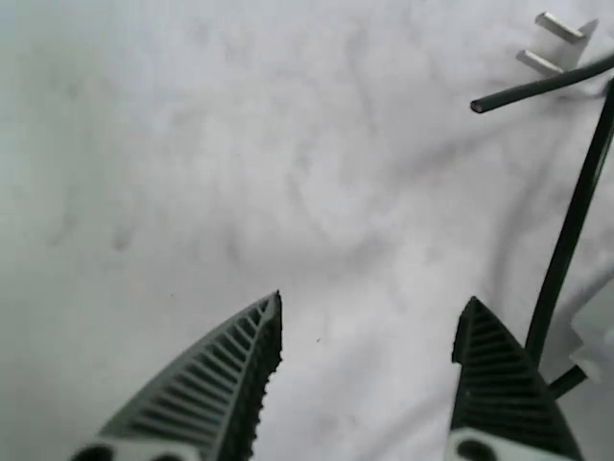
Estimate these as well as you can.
1. Which is closer to the camera if you compare pixel (233,109) and pixel (500,418)? Reply in plain English.
Pixel (500,418) is closer to the camera.
2. How much distance separates the camera from the table @ (240,145)? Reply in plain English.
About 14.4 cm from the camera.
3. Can you tell if pixel (139,165) is more than 20 cm away from the camera? Return a boolean.
False
4. Roughly how far is the table @ (240,145) from pixel (493,170) in the actual scene? Reply in plain English.
The distance is about 8.1 cm.
